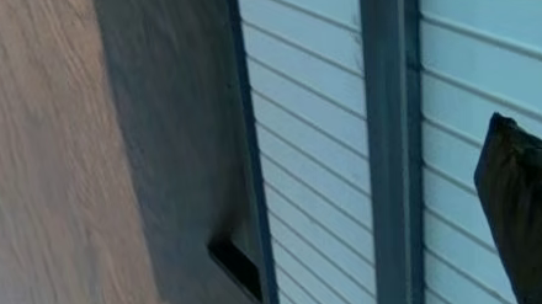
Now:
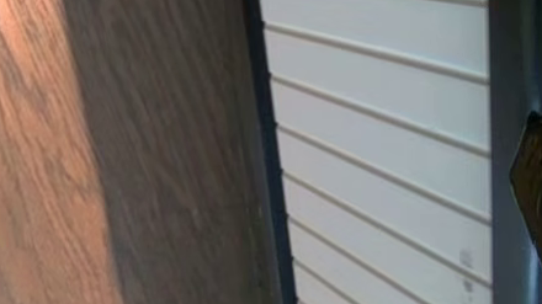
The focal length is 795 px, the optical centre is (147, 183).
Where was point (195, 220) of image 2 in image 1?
[174, 45]
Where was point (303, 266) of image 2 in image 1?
[254, 58]
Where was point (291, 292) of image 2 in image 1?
[247, 86]
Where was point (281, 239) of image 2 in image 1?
[239, 42]
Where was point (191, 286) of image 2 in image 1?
[172, 101]
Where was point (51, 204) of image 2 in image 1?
[56, 29]
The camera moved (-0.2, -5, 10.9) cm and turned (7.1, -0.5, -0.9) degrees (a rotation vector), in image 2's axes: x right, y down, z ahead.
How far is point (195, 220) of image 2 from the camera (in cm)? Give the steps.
In image 1: (174, 45)
Lens distortion: small
With the camera's turn undone = (174, 45) rotated by (-7.1, 0.5, 0.9) degrees = (182, 145)
Shift in y = 145 - 220 = -75 px
Pixels from centre = 145 - 183 = -38 px
Depth = (focal length × move down - pixels from centre × move ahead) / shift = (795 × (-5) - (-38) × 10.9) / (-75) = (-3975 - (-414.2)) / (-75) = -3560.8 / (-75) = 47.5 cm
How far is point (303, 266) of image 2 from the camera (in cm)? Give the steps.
In image 1: (254, 58)
Lens distortion: small
With the camera's turn undone = (254, 58) rotated by (-7.1, 0.5, 0.9) degrees = (261, 159)
Shift in y = 159 - 266 = -107 px
Pixels from centre = 159 - 183 = -24 px
Depth = (focal length × move down - pixels from centre × move ahead) / shift = (795 × (-5) - (-24) × 10.9) / (-107) = (-3975 - (-261.6)) / (-107) = -3713.4 / (-107) = 34.7 cm
